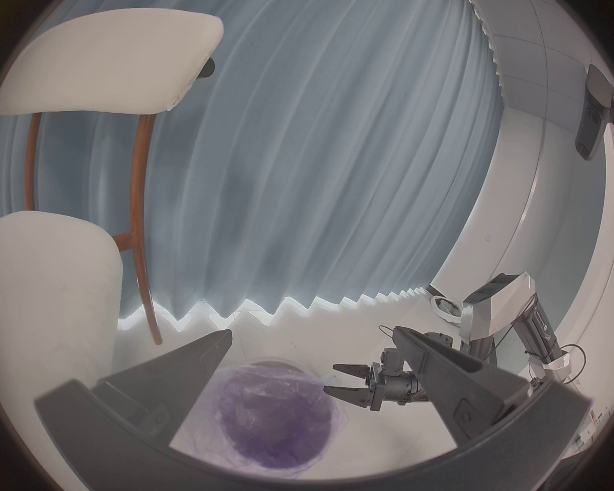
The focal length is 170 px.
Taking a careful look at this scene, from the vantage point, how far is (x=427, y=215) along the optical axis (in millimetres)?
1014

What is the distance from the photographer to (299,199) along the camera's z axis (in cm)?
59.0

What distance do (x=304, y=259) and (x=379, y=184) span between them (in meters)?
0.49

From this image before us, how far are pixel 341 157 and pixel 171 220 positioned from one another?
0.53 metres

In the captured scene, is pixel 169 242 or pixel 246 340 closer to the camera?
pixel 169 242

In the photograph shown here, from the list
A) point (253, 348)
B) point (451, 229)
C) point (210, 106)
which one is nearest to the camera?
point (210, 106)

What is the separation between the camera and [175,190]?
1.230 ft

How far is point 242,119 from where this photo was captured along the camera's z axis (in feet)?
1.33

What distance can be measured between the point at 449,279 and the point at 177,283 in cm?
250.9

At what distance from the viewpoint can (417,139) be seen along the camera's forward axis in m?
0.64

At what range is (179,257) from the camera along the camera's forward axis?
44.7 cm

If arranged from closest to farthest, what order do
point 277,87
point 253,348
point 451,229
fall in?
point 277,87 < point 253,348 < point 451,229

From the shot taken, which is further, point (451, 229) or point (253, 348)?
point (451, 229)

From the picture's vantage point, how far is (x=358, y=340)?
0.83m

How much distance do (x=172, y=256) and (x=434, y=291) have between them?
2543mm

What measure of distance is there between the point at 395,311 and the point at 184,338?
1.36m

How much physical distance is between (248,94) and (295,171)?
28.1 cm

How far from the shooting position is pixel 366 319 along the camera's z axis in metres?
1.03

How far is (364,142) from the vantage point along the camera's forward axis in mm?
610

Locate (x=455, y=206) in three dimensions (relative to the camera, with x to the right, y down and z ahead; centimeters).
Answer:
(129.3, -34.0, 121.6)

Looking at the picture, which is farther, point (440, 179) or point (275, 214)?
point (440, 179)

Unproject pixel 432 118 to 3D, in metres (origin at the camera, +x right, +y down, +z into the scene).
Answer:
(0.605, -0.615, 0.608)

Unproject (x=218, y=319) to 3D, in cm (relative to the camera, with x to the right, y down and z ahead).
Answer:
(-37.6, 31.1, 65.7)
